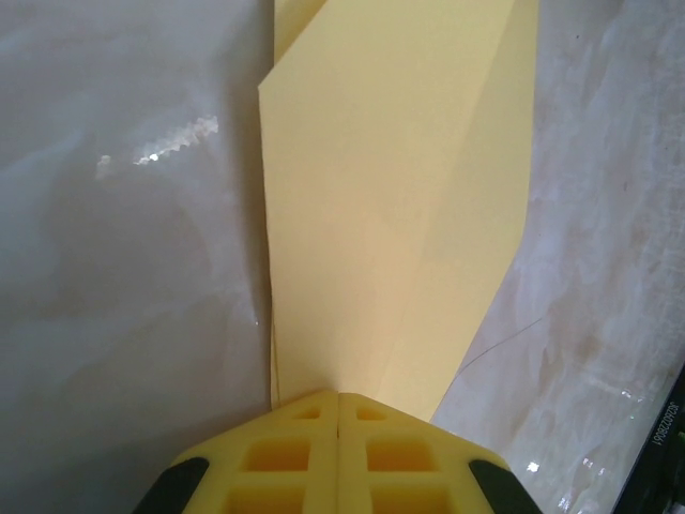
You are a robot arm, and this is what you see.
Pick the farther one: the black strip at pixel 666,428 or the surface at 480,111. The black strip at pixel 666,428
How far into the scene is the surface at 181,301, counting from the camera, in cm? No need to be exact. 7 cm
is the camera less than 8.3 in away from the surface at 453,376 Yes
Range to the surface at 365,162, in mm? 91 mm
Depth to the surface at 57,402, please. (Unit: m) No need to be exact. 0.06 m
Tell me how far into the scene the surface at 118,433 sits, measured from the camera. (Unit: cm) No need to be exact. 7 cm
